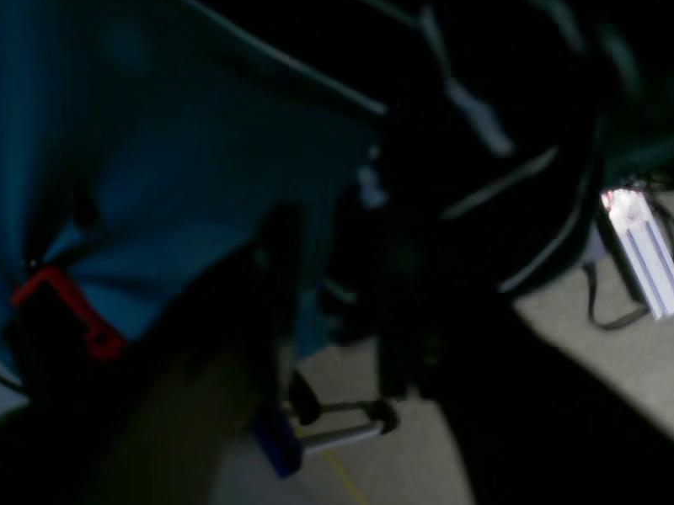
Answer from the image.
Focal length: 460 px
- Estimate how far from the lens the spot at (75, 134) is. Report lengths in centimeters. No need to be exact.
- Approximately 19 cm
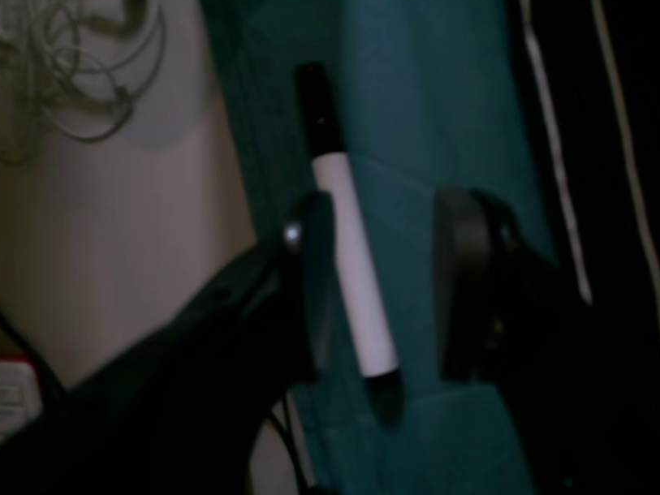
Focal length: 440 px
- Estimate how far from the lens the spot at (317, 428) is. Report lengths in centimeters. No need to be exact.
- Approximately 22 cm
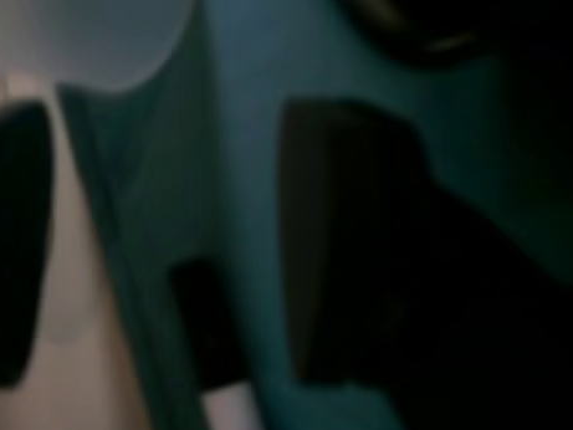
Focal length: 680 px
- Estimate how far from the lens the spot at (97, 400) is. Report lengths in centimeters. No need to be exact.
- Approximately 27 cm
